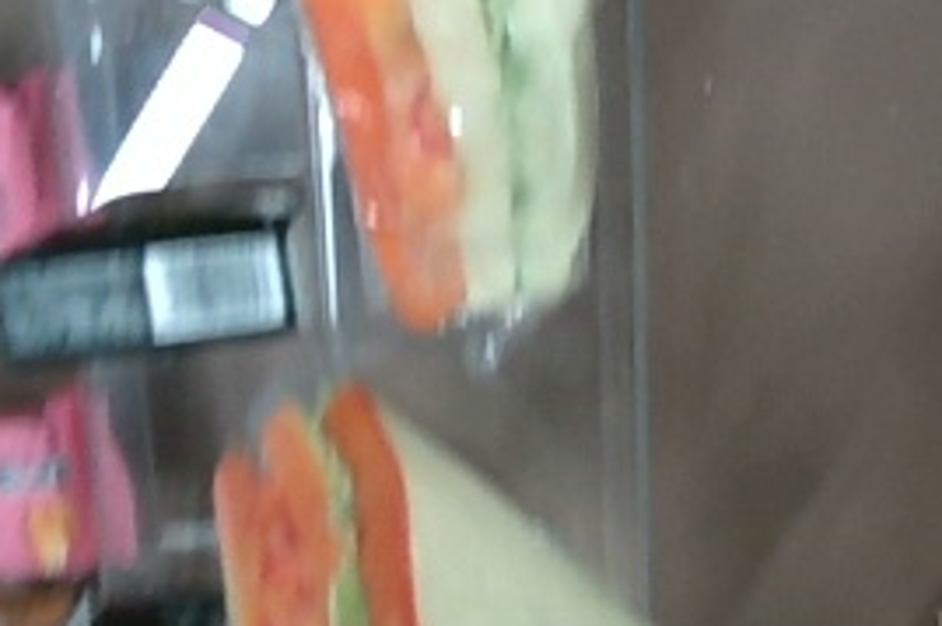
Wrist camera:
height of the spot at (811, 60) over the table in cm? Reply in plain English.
It's 0.0 cm up.
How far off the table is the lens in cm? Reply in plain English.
The camera is at 45.9 cm.
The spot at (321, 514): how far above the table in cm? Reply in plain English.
It's 18.9 cm up.
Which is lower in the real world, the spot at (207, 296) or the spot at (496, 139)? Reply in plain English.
The spot at (207, 296) is lower.
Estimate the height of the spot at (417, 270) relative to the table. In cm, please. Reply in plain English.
Its height is 17.2 cm.
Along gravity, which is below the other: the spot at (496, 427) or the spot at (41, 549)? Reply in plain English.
The spot at (496, 427) is lower.
